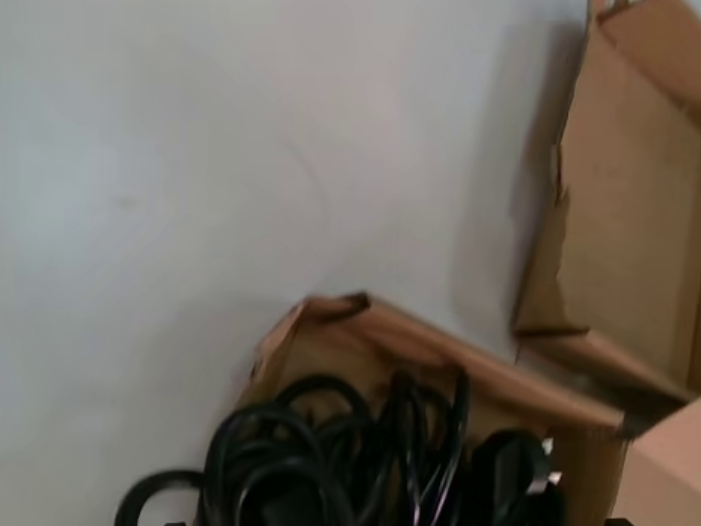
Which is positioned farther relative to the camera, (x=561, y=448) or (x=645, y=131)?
(x=645, y=131)

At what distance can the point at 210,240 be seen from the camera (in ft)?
0.859

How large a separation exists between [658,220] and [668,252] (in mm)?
24

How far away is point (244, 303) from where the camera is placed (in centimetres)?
26.5

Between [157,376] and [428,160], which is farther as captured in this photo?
[428,160]

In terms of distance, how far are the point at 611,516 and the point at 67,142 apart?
12.03 inches

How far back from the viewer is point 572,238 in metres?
0.368

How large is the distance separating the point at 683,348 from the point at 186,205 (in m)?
0.355

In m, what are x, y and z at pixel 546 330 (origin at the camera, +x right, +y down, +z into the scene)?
(0.106, 0.037, 0.314)

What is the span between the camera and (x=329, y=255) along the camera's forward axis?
0.291 meters

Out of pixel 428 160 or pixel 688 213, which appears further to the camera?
pixel 688 213

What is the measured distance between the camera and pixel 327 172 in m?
0.297

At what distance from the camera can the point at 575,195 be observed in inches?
14.78

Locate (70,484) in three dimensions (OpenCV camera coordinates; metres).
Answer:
(-0.105, 0.083, 0.219)

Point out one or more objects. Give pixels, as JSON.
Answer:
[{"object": "cords", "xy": [341, 516]}]

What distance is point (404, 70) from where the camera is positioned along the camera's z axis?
0.330 m

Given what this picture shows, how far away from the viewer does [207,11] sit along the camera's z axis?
0.277 meters

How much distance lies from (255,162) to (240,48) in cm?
5.4
